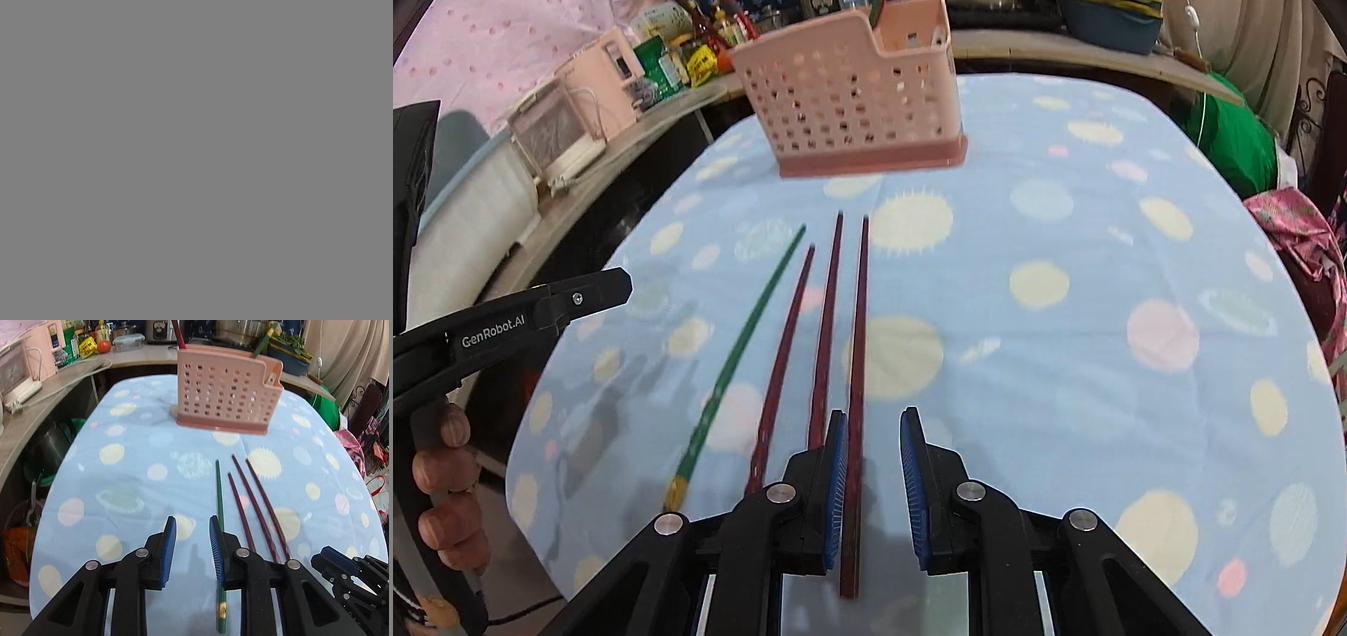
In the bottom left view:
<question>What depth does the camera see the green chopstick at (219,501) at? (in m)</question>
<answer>I'd estimate 0.222 m.</answer>
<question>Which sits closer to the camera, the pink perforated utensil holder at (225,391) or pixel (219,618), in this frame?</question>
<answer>Looks like pixel (219,618).</answer>
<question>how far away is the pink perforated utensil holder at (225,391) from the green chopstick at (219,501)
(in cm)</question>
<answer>Around 17.4 cm, point to point.</answer>
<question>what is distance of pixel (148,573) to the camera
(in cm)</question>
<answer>Its depth is about 6.7 cm.</answer>
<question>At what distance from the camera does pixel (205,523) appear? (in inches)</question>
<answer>Maybe 8.0 in.</answer>
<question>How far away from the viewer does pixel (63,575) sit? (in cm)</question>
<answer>It's roughly 13.8 cm from the lens.</answer>
